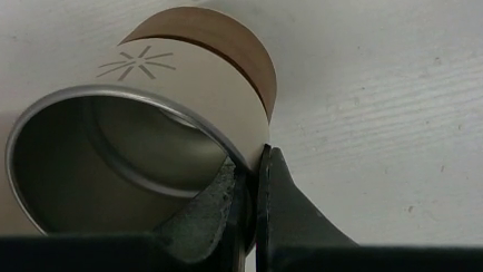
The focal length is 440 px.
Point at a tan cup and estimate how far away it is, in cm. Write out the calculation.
Pixel: (111, 153)
Edges: (17, 198), (268, 57)
Apparent size = sqrt((268 - 17)^2 + (198 - 57)^2) = 288 px
Real size ≈ 10.6 cm
Distance from the camera = focal length * real size / apparent size = 440 * 10.6 / 288 = 16.2 cm
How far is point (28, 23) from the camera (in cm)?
21.2
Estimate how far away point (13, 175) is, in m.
0.132
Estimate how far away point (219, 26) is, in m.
0.173
